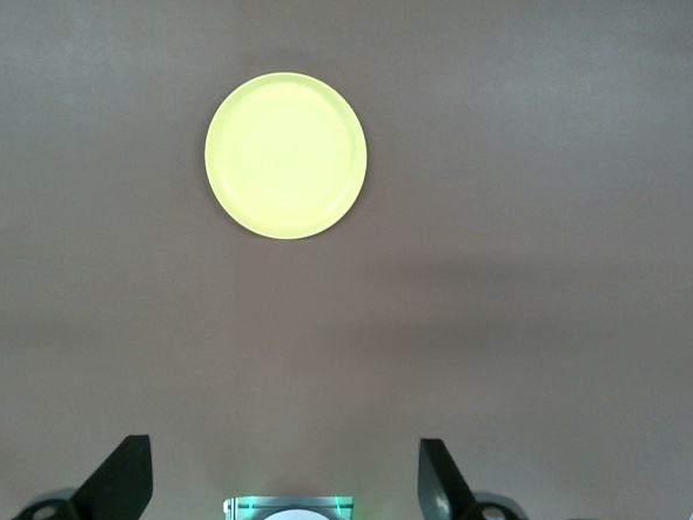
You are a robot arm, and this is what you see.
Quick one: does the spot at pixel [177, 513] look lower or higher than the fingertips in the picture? lower
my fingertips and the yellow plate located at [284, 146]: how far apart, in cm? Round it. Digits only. 42
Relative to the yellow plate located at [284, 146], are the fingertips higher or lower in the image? lower
